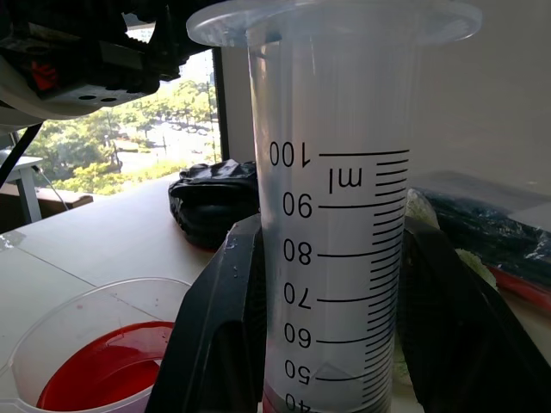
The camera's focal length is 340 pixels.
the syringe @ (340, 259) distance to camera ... 7 centimeters
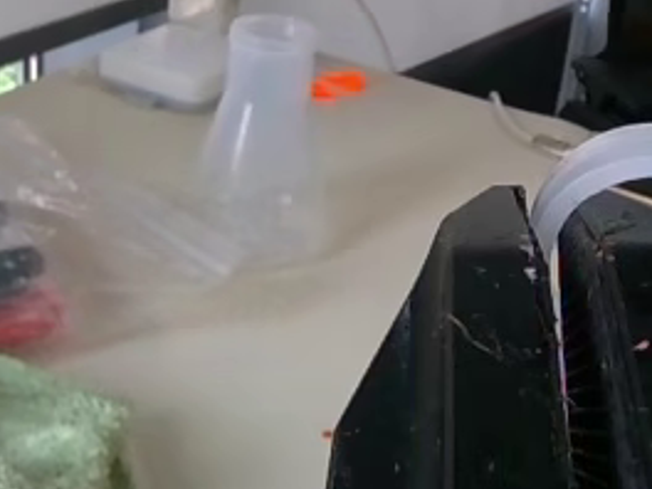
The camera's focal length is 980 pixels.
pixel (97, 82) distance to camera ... 76 centimeters
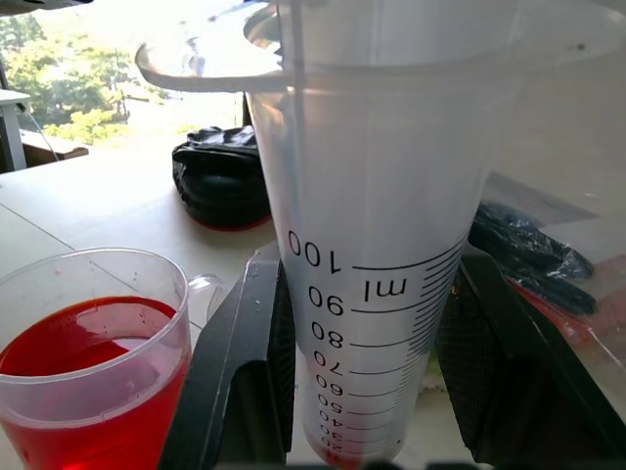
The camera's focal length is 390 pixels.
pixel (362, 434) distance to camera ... 9 centimeters
